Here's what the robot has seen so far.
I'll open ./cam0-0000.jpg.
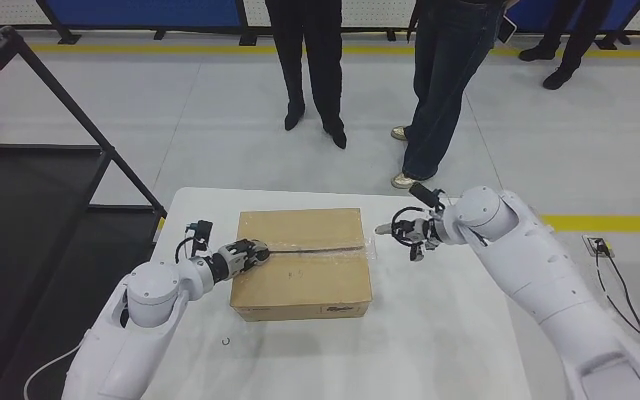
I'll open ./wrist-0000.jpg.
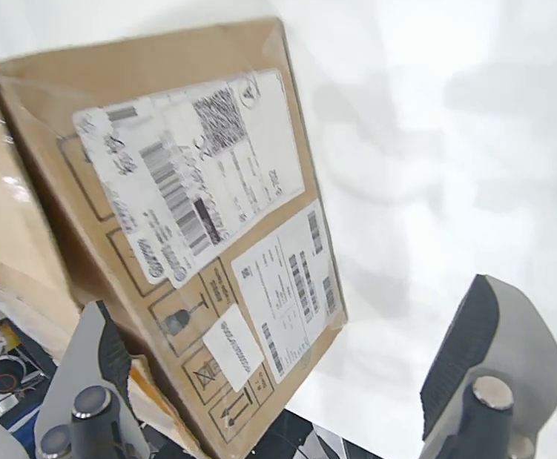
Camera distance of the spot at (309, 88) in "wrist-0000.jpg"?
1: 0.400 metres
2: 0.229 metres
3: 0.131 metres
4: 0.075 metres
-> 2
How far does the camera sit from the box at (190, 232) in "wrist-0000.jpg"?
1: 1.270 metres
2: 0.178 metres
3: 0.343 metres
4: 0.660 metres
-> 2
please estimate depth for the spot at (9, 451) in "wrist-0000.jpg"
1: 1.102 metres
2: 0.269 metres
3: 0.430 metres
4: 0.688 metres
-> 3
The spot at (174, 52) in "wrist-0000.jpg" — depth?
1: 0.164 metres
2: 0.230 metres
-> 1
